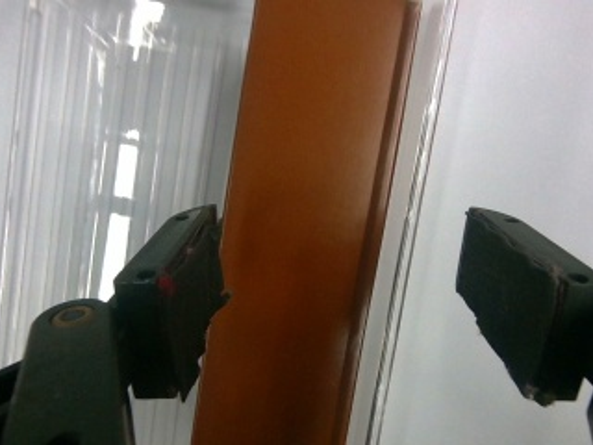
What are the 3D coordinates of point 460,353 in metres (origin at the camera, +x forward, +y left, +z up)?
(0.189, -0.078, -0.062)

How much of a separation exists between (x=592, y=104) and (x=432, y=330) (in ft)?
0.42

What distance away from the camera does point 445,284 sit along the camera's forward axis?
187 mm

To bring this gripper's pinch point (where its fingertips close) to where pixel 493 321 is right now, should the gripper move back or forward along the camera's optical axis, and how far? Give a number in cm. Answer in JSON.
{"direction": "back", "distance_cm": 2.8}

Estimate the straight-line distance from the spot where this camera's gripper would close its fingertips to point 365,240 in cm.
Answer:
1.2

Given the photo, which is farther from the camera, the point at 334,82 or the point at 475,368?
the point at 475,368

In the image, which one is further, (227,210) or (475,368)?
(475,368)

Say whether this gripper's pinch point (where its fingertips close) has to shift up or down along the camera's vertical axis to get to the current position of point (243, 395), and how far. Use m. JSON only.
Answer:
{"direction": "down", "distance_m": 0.046}

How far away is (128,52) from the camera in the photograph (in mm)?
176

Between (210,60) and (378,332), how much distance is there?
0.475ft

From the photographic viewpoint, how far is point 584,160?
18.4 centimetres

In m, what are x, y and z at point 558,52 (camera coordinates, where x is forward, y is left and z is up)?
(0.179, -0.119, 0.077)

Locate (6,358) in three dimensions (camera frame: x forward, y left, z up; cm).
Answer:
(18.6, 13.3, -6.3)

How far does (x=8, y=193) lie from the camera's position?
0.590 ft

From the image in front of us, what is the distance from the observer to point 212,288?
0.304ft

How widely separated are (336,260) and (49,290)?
14.0 cm

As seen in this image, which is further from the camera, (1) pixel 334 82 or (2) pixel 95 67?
(2) pixel 95 67

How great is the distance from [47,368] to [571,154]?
21.3 centimetres

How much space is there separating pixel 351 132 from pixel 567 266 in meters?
0.07

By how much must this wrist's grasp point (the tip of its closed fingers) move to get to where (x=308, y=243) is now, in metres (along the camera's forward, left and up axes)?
(0.007, 0.008, 0.001)

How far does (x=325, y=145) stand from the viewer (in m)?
0.12

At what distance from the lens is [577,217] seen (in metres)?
0.19

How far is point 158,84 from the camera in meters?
0.18

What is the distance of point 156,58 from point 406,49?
0.11m

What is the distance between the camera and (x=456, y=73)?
179mm
